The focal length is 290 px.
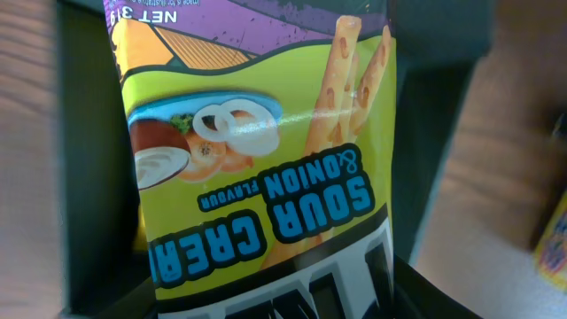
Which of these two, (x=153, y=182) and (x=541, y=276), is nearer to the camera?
(x=153, y=182)

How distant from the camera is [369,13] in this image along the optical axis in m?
0.07

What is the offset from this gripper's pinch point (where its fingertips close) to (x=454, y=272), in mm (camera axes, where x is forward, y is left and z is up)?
(149, -148, -63)

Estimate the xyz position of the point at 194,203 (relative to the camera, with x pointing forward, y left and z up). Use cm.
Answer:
(6.3, 1.9, -1.0)

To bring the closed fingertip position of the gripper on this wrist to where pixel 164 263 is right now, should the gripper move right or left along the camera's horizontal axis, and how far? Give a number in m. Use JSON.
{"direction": "left", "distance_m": 0.025}

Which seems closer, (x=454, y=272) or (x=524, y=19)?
(x=524, y=19)

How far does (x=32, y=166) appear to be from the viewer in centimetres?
22.5

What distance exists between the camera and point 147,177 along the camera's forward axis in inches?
2.47

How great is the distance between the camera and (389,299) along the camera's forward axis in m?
0.07

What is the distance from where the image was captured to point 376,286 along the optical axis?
0.07 meters

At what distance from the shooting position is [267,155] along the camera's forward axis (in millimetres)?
66

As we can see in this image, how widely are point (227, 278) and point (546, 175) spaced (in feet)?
0.88

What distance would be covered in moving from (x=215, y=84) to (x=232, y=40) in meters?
0.01

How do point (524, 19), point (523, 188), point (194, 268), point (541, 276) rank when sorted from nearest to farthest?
1. point (194, 268)
2. point (524, 19)
3. point (523, 188)
4. point (541, 276)

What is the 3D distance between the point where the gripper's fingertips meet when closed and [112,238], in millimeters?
153

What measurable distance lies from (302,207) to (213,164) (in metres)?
0.02

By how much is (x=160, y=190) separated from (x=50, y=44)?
213 millimetres

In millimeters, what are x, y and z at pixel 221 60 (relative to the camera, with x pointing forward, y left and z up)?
(67, 14, 23)

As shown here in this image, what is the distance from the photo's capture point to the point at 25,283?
0.26 metres

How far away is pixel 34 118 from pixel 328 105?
0.25 meters

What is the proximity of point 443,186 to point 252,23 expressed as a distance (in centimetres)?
21.1

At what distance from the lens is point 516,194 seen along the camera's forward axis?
0.733 feet

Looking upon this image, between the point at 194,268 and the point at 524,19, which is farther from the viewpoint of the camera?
the point at 524,19

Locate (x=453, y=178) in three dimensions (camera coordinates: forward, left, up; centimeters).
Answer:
(22.1, -13.3, -1.6)

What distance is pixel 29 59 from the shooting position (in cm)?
20.4

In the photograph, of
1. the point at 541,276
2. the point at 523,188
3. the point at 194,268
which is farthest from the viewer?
the point at 541,276

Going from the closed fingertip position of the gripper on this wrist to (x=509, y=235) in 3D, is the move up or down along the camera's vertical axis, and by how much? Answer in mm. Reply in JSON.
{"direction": "down", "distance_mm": 28}
